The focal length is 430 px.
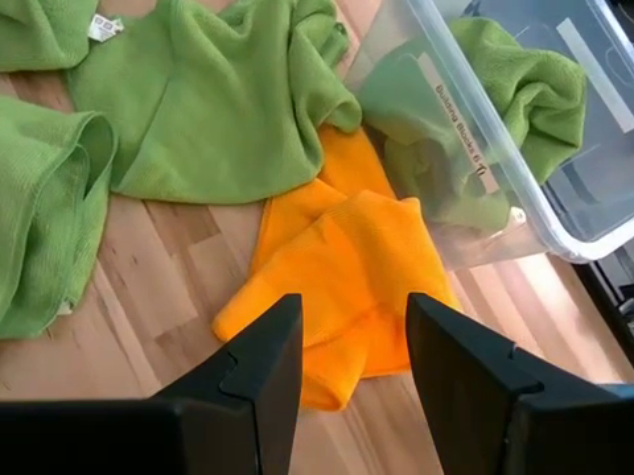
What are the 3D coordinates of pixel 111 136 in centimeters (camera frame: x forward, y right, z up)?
(31.7, -15.2, 7.5)

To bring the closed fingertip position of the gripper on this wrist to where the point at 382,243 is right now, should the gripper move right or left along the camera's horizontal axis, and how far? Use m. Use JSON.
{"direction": "right", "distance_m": 0.037}

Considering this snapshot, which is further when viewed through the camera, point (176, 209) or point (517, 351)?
point (176, 209)

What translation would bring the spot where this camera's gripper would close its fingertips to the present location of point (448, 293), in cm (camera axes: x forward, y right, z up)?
(19.7, 8.3, -2.1)

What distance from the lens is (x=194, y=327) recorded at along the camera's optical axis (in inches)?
12.29

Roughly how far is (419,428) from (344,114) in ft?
0.879

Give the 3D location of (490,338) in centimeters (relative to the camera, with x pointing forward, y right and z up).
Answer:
(7.9, 3.2, -1.9)

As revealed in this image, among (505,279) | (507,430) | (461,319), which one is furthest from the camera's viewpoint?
(505,279)

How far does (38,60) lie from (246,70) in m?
0.151

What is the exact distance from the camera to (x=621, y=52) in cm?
34.4

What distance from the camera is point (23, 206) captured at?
0.254 metres

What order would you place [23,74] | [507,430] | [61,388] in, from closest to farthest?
[507,430] < [61,388] < [23,74]

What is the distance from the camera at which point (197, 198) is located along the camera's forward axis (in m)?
0.330

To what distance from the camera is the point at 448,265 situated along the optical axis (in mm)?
395

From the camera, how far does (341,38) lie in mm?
422

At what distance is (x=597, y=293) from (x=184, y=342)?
420 millimetres

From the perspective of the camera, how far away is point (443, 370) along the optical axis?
81 mm

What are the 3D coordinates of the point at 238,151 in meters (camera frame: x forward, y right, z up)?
(0.350, -0.064, 0.071)

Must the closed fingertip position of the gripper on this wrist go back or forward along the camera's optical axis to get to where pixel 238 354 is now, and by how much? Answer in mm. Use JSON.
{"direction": "back", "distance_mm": 38}

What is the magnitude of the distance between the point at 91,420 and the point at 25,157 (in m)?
0.286

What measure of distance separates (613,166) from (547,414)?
0.399m

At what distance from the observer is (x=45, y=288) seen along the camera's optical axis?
0.267 meters

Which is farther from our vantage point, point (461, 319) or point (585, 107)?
point (585, 107)

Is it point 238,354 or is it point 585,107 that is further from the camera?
point 585,107

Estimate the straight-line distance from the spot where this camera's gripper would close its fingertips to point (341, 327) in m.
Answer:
0.221

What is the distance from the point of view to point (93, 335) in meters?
0.288

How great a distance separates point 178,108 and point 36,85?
104 mm
